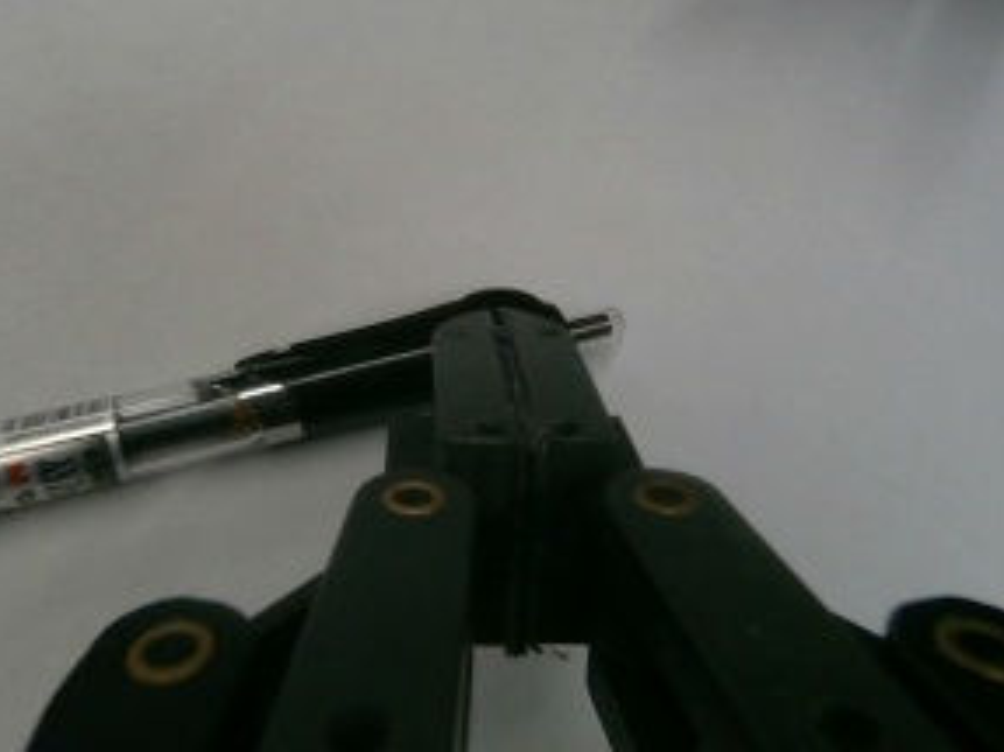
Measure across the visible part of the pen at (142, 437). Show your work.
Real span ≈ 1.1 cm
Opposite edges: (132, 394), (151, 472)
Apparent span = √((151 - 132)² + (472 - 394)²) = 80 px
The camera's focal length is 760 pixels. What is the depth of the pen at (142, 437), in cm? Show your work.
Distance = focal length · real span / apparent span = 760 · 1.1 / 80 = 10.5 cm
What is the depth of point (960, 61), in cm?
17.7
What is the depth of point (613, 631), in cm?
7.1
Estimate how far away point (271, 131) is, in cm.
14.1
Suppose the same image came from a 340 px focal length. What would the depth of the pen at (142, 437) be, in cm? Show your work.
Distance = focal length · real span / apparent span = 340 · 1.1 / 80 = 4.7 cm
